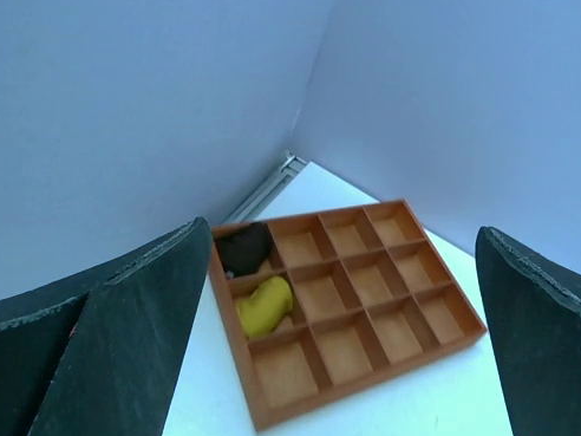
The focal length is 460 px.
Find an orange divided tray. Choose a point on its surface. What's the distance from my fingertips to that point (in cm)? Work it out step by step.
Where the fingertips would meet: pixel (342, 234), depth ≈ 14.9 cm
Orange divided tray: pixel (382, 308), depth ≈ 65.6 cm
Ahead = object depth − fingertip depth = 65.6 − 14.9 = 50.7 cm
Right of the fingertips ≈ 3.6 cm
Down from the fingertips ≈ 16.7 cm
Straight-line distance = √(ahead² + right² + down²) = √(50.7² + 3.6² + 16.7²) = 53.5 cm
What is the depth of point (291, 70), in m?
0.678
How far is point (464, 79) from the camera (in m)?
0.672
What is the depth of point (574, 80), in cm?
60.9
